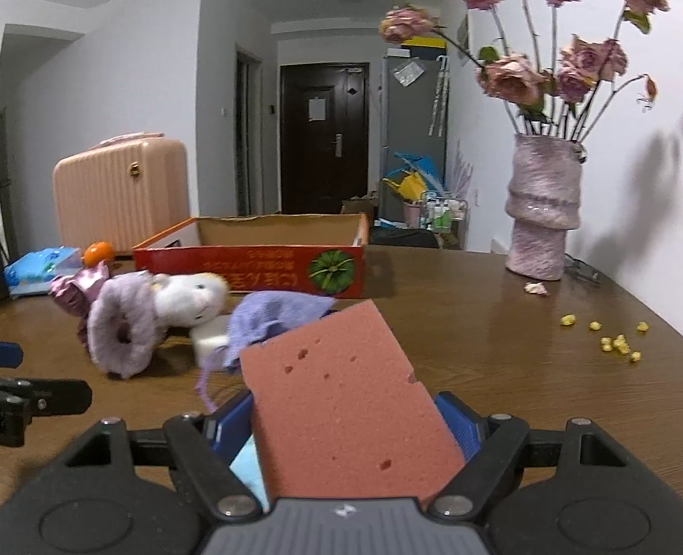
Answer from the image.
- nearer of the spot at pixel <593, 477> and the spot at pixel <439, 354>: the spot at pixel <593, 477>
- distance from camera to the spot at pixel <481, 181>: 1.7 m
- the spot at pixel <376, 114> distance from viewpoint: 4.4 m
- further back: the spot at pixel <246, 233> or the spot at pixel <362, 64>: the spot at pixel <362, 64>
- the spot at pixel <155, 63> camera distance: 2.4 m
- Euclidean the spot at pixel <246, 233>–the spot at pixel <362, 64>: 4.4 m
